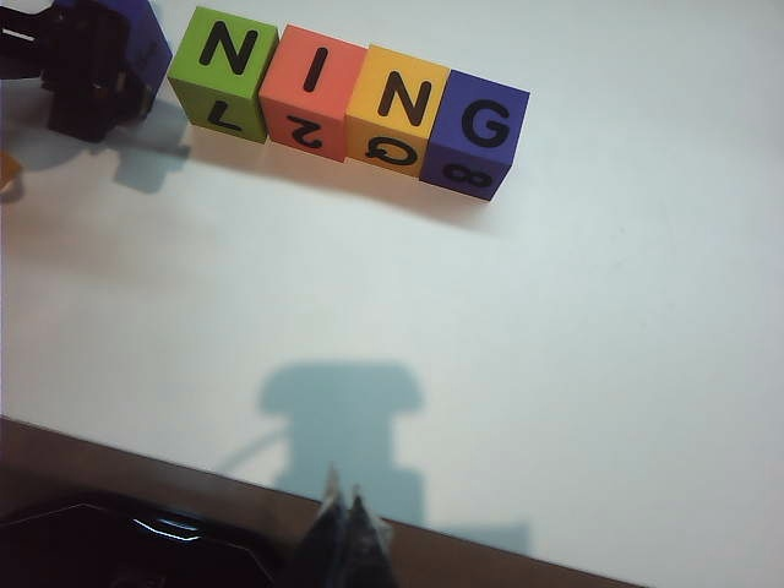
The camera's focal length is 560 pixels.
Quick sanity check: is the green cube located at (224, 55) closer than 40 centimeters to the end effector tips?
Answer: Yes.
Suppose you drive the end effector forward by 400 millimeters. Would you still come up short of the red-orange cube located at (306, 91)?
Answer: No.
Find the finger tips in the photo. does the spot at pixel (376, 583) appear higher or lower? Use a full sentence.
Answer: The spot at pixel (376, 583) is lower in the photo.
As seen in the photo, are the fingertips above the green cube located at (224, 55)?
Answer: No.
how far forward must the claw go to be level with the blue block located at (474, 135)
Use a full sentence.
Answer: The remaining forward travel before the fingers are even with the blue block located at (474, 135) is 26.9 centimeters.
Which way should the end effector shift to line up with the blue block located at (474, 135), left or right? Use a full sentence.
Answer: Relative to the end effector, the blue block located at (474, 135) falls on the right.
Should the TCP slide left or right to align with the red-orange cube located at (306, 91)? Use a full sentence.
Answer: To grasp the red-orange cube located at (306, 91), the jaws have to slide left.
